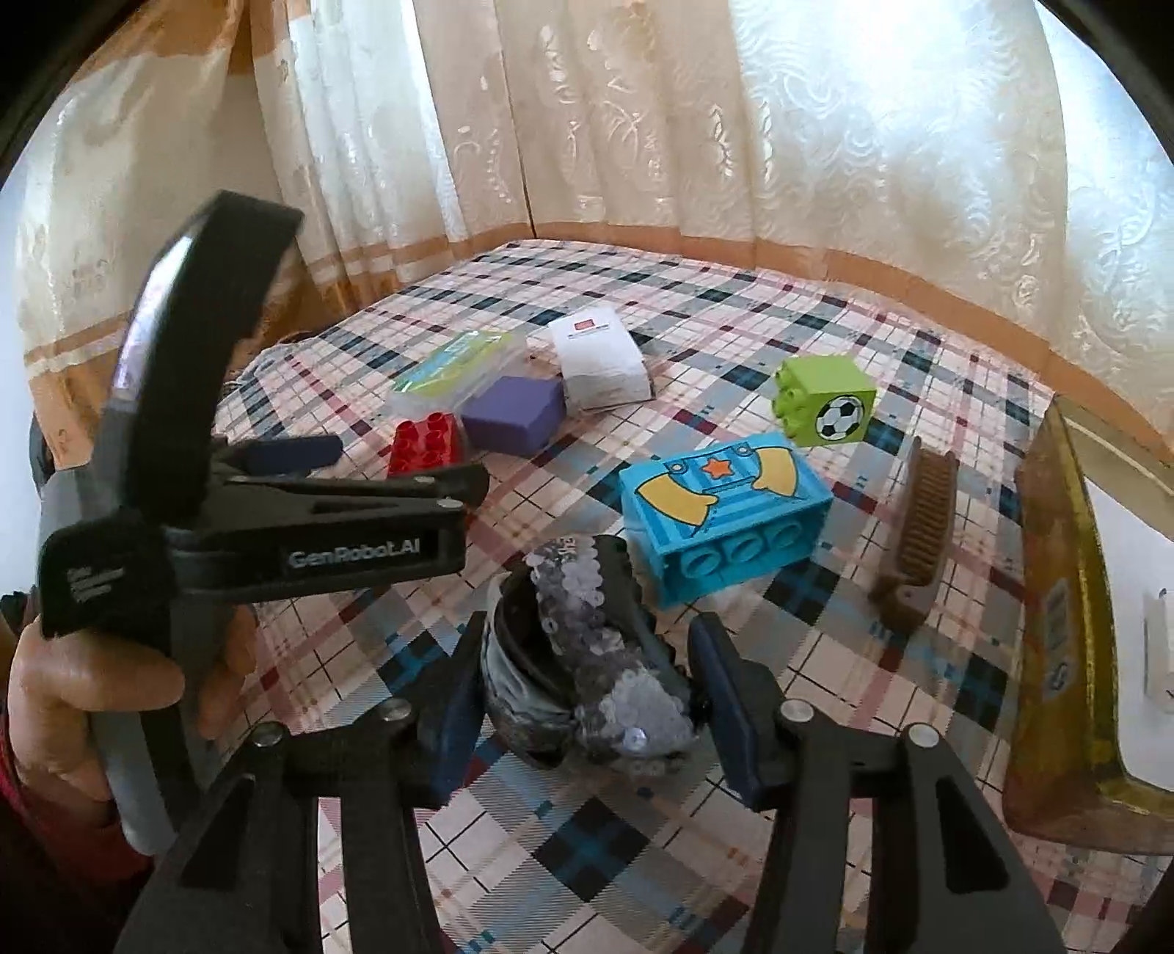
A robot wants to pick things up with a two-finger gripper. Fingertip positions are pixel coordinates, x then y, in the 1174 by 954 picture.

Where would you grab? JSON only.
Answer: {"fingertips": [[605, 521], [835, 555]]}

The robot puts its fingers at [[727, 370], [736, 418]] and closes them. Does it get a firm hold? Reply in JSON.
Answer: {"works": false, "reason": "misses"}

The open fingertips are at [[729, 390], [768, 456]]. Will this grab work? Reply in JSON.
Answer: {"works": false, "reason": "misses"}

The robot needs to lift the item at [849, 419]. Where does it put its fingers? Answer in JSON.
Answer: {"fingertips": [[766, 383], [856, 454]]}

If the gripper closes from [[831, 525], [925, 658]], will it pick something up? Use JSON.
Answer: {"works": false, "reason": "blocked"}

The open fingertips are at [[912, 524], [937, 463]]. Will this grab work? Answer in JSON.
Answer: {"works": false, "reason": "finger_hits_object"}

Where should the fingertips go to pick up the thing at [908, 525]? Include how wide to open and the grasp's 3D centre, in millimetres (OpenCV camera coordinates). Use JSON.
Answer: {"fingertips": [[870, 503], [965, 550]], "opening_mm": 48, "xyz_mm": [133, 9, 149]}

